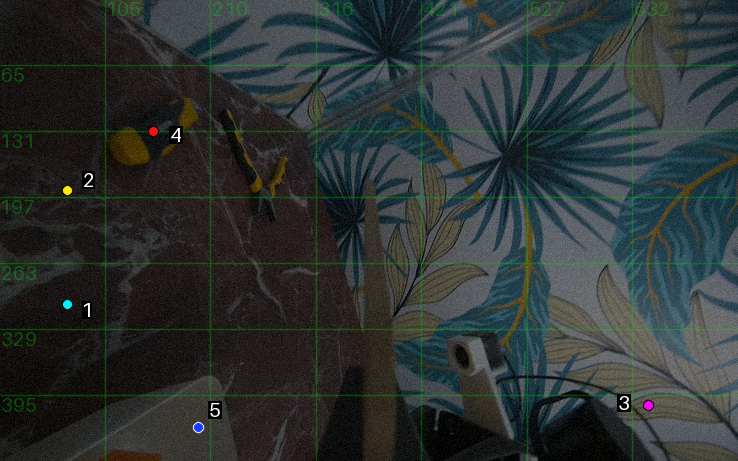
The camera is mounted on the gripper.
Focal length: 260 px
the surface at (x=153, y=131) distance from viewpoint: 27.0 centimeters
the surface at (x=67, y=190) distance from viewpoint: 21.1 centimeters
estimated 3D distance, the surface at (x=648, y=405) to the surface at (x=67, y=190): 97.4 centimeters
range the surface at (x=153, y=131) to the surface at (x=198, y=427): 26.5 centimeters
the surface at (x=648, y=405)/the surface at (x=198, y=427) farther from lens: the surface at (x=648, y=405)
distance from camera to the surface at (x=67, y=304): 19.1 centimeters
